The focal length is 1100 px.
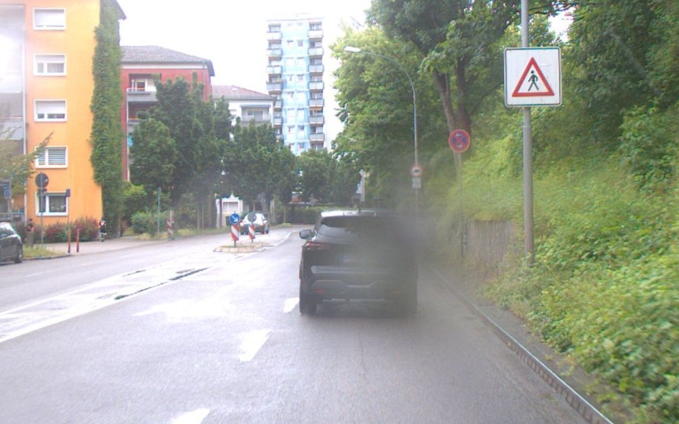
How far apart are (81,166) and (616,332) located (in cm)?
6361

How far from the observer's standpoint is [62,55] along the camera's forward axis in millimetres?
69608

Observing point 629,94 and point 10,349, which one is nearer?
point 10,349

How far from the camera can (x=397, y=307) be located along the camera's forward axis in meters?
15.8

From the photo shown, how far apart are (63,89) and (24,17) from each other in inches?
212

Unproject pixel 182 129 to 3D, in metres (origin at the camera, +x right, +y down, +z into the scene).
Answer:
(-11.26, -5.63, 78.66)

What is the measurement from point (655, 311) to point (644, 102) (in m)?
11.8

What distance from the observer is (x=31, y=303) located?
19320mm

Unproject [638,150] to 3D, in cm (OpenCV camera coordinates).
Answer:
(438, -87, 1591)

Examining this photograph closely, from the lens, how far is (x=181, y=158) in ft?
257

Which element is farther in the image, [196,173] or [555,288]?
[196,173]

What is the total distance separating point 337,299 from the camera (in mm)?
15967

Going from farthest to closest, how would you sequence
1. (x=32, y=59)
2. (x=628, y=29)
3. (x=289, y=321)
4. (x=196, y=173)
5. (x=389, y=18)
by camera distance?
(x=196, y=173) > (x=32, y=59) > (x=389, y=18) > (x=628, y=29) > (x=289, y=321)

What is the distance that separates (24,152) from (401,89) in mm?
25147

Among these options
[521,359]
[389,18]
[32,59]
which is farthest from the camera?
[32,59]

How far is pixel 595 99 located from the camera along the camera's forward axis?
19.7m

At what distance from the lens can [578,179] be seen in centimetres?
1831

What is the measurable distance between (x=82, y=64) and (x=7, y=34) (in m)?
4.81

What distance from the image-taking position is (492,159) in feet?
104

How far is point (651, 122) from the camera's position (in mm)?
16424

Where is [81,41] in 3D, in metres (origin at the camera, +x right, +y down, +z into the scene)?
(-16.23, -10.26, 69.52)

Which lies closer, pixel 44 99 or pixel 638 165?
pixel 638 165

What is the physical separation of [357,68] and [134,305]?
59.6 meters
